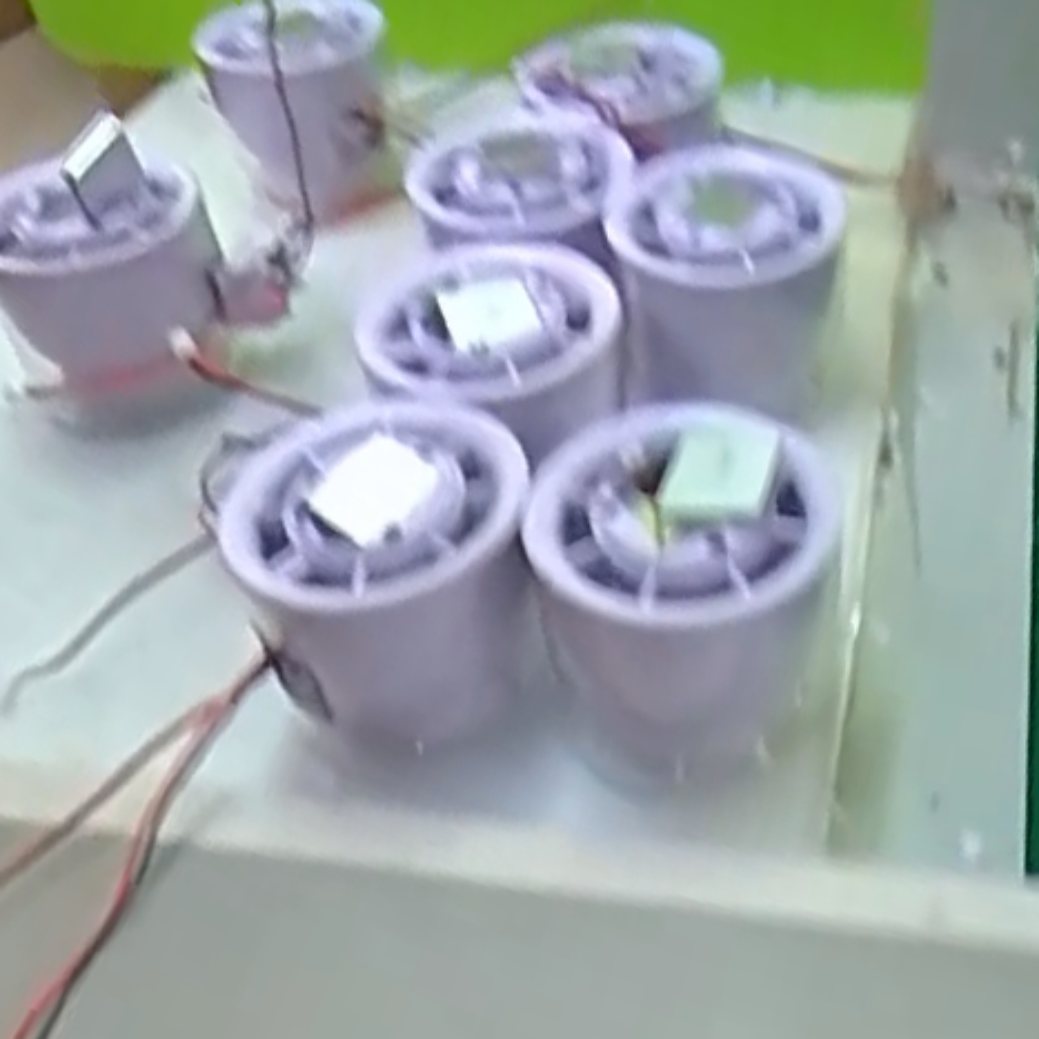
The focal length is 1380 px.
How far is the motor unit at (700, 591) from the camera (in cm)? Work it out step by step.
Edges: (681, 404), (681, 780)
Actual size ~ 7.2 cm
Size in pixels = 780 - 404 = 376 px
Depth = focal length * actual size / size in pixels = 1380 * 7.2 / 376 = 26.4 cm
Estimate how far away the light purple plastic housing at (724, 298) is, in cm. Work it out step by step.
Edges: (724, 142), (724, 400)
Actual size ~ 6.5 cm
Size in pixels = 400 - 142 = 258 px
Depth = focal length * actual size / size in pixels = 1380 * 6.5 / 258 = 34.8 cm
